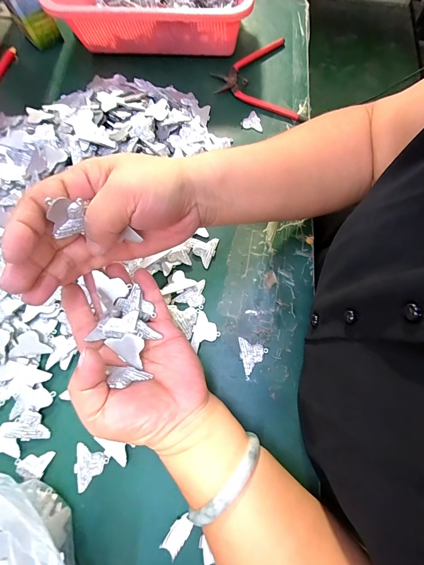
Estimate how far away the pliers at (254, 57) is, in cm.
43.3
